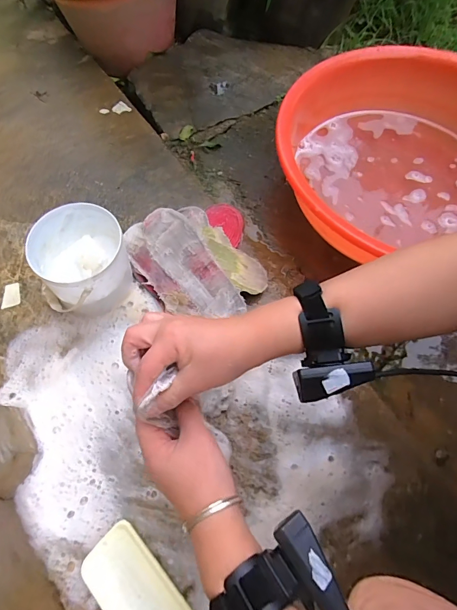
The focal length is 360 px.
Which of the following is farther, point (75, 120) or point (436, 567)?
point (75, 120)

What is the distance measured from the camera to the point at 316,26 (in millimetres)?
872

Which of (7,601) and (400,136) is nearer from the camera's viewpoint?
(7,601)

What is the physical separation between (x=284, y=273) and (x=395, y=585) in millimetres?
407

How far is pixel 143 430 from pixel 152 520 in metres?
0.18

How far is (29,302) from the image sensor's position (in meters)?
0.55

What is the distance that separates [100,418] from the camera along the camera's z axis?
0.51 m

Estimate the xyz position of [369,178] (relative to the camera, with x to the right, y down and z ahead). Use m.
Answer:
(0.259, -0.240, 0.659)

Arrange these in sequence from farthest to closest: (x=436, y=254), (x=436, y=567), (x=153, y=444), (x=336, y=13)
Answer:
(x=336, y=13)
(x=436, y=567)
(x=153, y=444)
(x=436, y=254)

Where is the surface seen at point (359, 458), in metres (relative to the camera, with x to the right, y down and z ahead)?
(0.170, 0.196, 0.533)

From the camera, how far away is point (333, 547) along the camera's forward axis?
1.622 ft

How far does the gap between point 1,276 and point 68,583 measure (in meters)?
0.42

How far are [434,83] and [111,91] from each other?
0.68 m

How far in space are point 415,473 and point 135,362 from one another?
16.31 inches

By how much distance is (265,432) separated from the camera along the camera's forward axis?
0.53 metres

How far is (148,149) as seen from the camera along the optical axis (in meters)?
0.71

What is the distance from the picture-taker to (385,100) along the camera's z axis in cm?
70.8

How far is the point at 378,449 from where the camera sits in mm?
541

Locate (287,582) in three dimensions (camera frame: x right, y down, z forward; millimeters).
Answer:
(42, 205, 316)

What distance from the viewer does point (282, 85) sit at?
804 millimetres

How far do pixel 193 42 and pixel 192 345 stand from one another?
91.8cm

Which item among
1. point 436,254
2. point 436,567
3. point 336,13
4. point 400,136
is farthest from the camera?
point 336,13

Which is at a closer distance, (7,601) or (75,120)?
(7,601)
